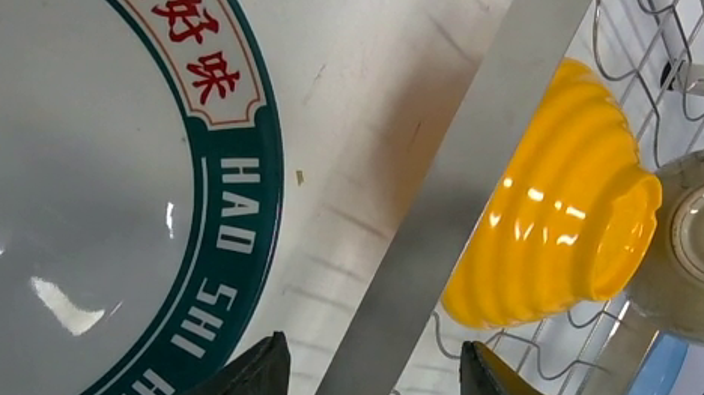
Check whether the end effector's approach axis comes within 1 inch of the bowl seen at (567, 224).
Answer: No.
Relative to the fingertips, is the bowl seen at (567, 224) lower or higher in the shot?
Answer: Higher.
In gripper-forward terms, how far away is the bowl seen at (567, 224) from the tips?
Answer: 2.9 inches.
